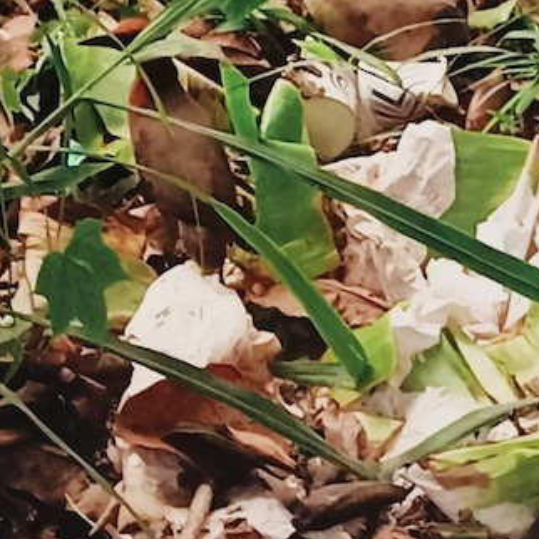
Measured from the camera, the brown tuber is 1.94 meters away.
